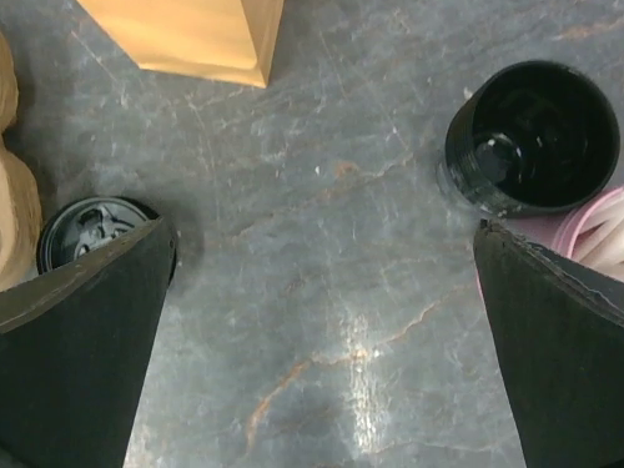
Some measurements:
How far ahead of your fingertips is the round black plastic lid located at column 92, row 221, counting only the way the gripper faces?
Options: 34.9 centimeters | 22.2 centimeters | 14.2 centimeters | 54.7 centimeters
14.2 centimeters
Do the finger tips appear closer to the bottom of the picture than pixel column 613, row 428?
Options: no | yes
no
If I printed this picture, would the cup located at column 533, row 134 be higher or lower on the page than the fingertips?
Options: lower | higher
higher
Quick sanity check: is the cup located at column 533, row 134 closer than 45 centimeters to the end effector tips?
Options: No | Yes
Yes
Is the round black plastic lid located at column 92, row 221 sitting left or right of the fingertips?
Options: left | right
left
